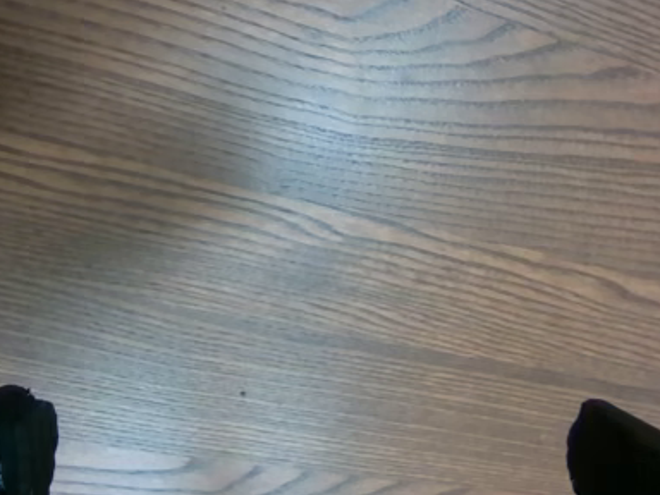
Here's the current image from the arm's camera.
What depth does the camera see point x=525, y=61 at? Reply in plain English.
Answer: The depth of point x=525, y=61 is 308 mm.
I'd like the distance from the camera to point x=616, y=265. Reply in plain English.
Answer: Relative to the camera, point x=616, y=265 sits at a depth of 359 mm.
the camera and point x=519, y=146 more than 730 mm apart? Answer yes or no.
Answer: No.
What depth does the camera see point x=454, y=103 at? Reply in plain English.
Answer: The range from the camera to point x=454, y=103 is 306 mm.
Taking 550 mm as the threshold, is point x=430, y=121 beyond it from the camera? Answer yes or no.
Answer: No.
